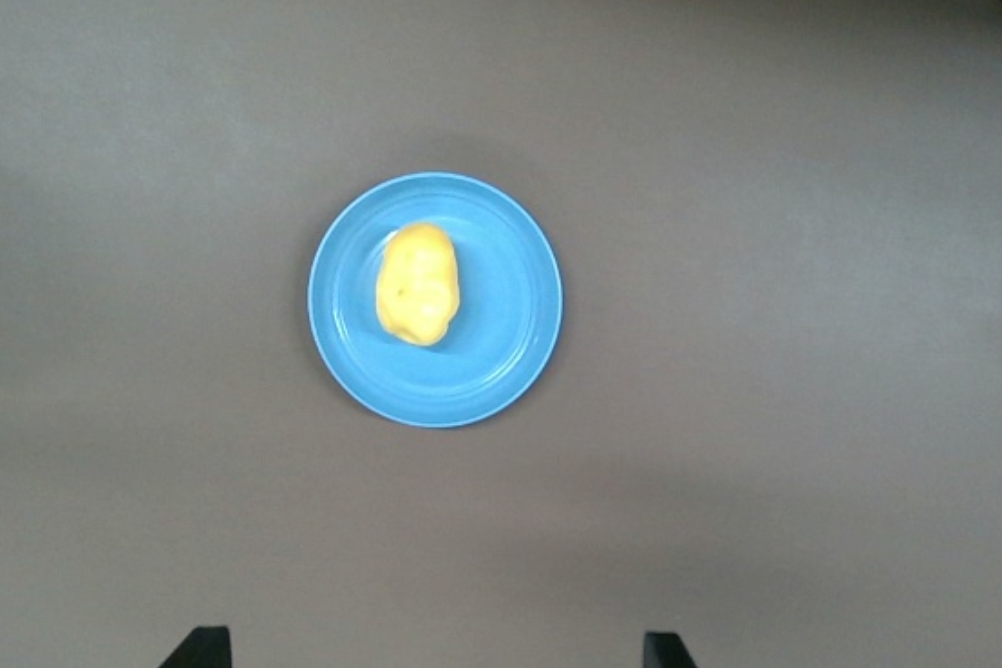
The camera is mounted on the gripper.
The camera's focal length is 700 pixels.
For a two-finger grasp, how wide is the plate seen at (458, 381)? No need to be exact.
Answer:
20 cm.
